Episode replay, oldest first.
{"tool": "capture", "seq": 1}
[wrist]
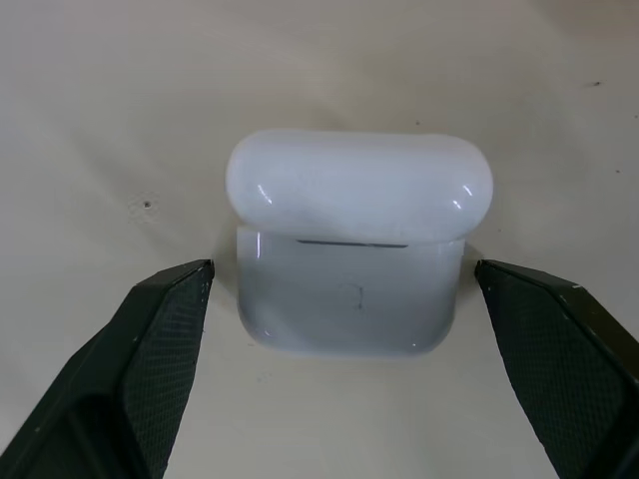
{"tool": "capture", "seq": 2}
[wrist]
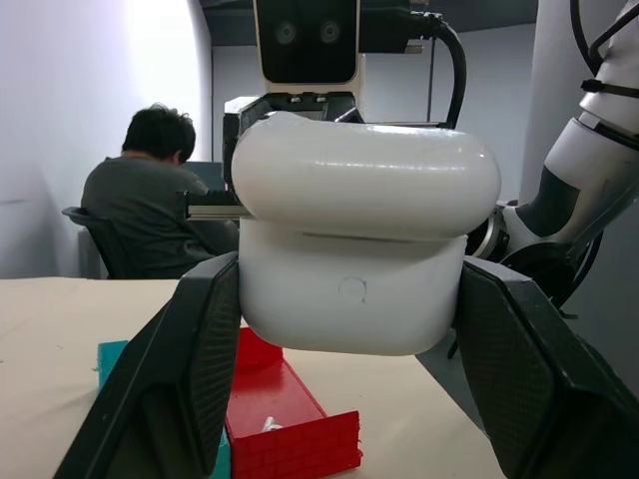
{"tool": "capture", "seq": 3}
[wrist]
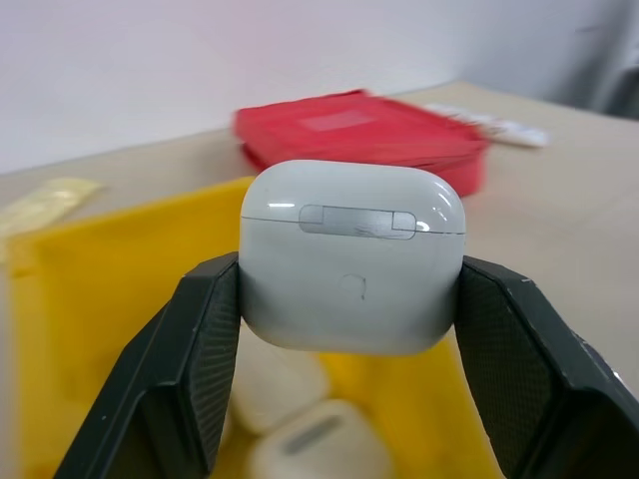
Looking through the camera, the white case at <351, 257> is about 0.08 meters away.
